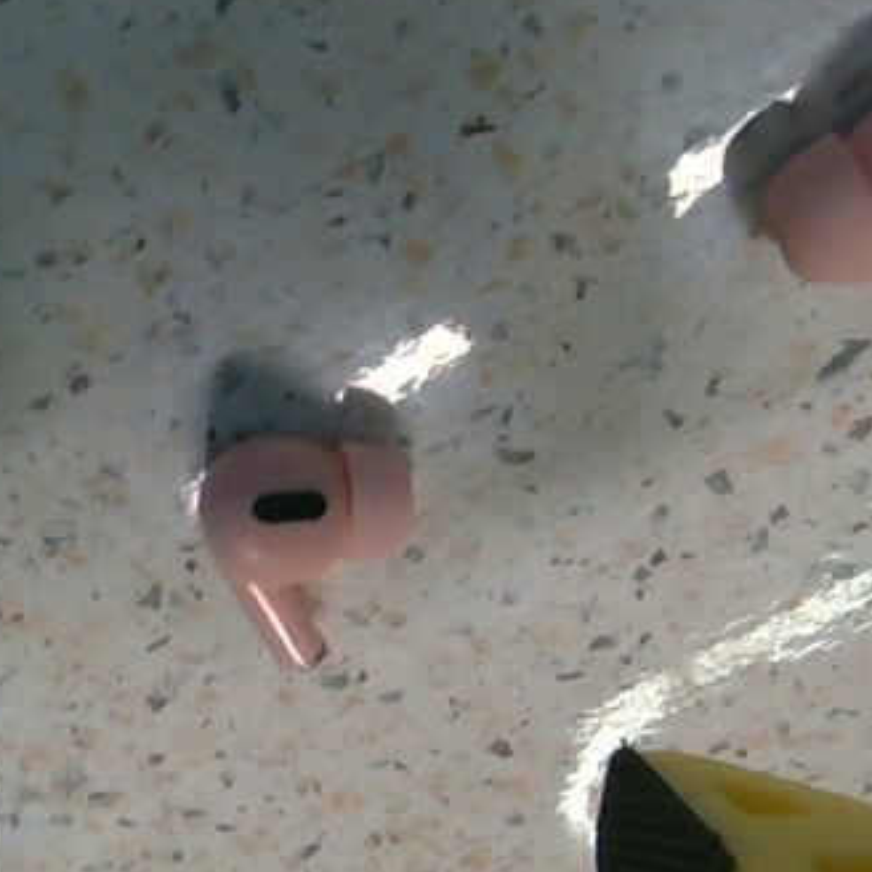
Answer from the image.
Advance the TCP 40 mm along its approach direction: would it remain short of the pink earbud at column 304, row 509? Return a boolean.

False

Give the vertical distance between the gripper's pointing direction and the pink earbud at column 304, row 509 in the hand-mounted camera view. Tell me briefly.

20 mm up in the wrist view.

